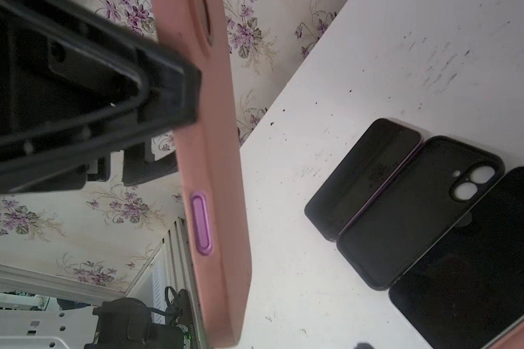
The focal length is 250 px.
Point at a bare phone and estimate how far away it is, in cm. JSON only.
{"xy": [387, 144], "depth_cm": 29.4}
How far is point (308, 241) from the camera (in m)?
0.334
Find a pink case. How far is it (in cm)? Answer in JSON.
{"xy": [207, 141], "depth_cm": 8.6}
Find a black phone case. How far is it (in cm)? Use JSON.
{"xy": [415, 210], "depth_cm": 24.7}
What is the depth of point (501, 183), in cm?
20.6
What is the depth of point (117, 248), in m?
0.657
